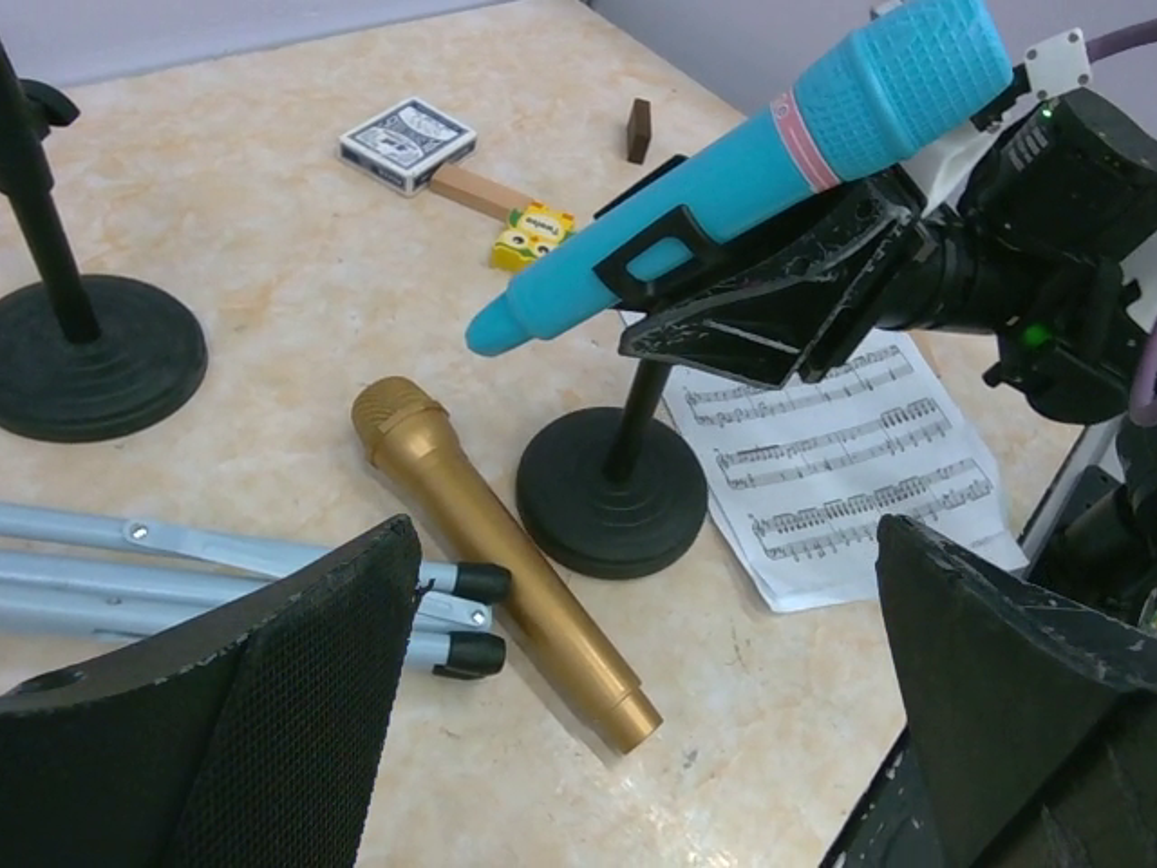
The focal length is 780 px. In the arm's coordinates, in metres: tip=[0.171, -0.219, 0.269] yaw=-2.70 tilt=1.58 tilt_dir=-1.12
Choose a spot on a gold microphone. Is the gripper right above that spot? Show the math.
Gold microphone: at (414, 452)
Where the gripper would land: (499, 850)
Gap right in the image ≈ -0.071 m
Gap up in the image ≈ 0.173 m
Image right, in the arm's axes = (cos(yaw), sin(yaw)) = (cos(-2.70), sin(-2.70)) = (-0.904, -0.427)
Image up, in the arm's axes = (-sin(yaw), cos(yaw)) = (0.427, -0.904)
Move = gap right × image right + gap up × image up = -0.071 × (-0.904, -0.427) + 0.173 × (0.427, -0.904) = (0.138, -0.126) m
New position = tip + move = (0.171, -0.219) + (0.138, -0.126) = (0.309, -0.345) m
Distance to move = √(0.138² + (-0.126)²) = 0.187 m
Lined up (within 0.02 m)? 0.187 ≥ 0.02, so no
